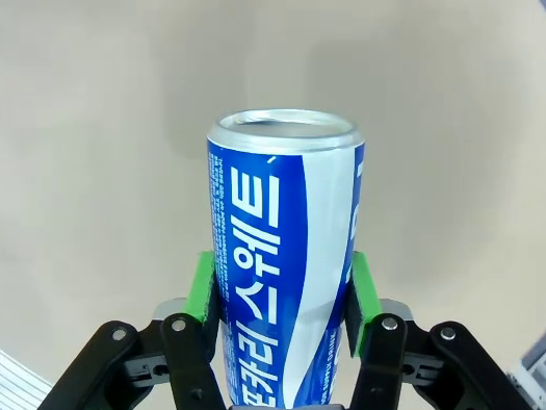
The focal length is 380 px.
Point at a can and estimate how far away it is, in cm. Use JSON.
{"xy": [284, 165], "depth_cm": 9.8}
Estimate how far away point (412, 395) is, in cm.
37.8
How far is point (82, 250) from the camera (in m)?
0.263
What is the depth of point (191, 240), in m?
0.275
